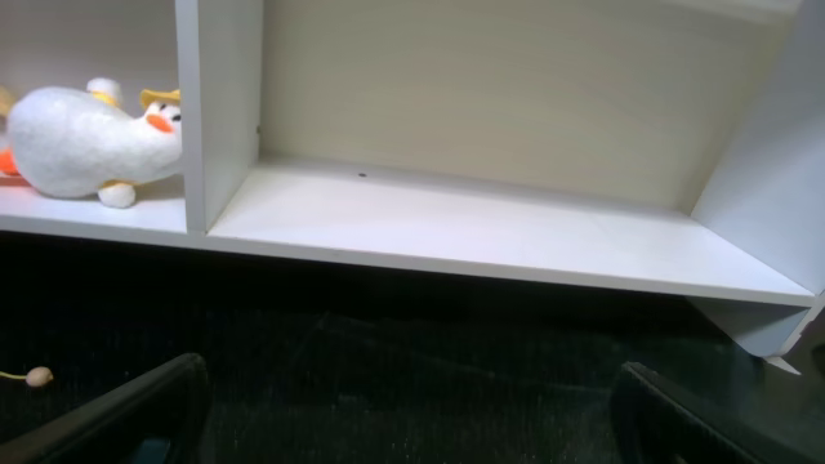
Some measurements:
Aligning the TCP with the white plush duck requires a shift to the left.
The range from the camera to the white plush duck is two hundred seventy-seven millimetres.
